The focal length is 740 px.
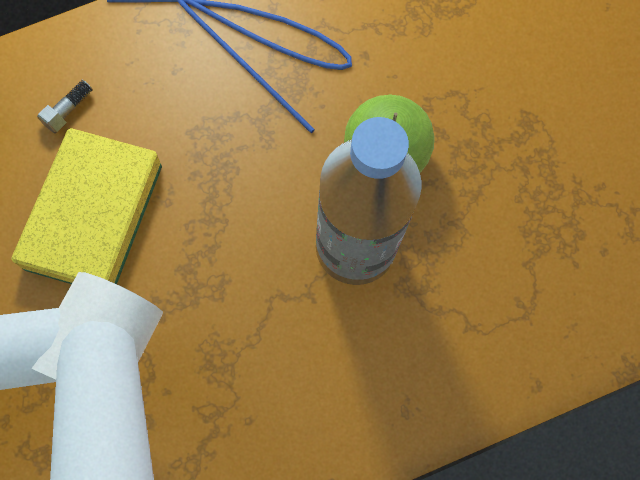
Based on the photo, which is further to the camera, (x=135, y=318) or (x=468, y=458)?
(x=468, y=458)

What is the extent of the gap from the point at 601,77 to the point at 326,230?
295 millimetres

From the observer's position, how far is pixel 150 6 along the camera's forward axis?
0.62 m

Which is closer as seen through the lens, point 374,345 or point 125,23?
point 374,345

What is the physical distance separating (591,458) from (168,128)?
39.3 centimetres

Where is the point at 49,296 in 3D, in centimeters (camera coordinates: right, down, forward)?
(-19.7, 4.1, 53.8)

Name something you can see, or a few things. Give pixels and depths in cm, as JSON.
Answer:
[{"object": "bottle", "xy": [366, 202], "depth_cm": 41.5}]

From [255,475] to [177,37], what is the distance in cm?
35.2

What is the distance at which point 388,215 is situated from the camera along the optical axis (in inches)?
16.69

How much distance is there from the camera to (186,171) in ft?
1.88

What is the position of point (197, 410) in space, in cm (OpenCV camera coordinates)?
(-8.5, 11.9, 51.5)

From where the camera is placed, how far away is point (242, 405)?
0.52m

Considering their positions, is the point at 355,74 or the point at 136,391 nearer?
the point at 136,391

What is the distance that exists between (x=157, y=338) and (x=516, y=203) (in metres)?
0.29

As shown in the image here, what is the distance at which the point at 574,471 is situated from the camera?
498 mm

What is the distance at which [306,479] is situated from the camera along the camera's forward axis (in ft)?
1.65

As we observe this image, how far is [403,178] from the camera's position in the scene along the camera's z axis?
414mm

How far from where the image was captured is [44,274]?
0.53m
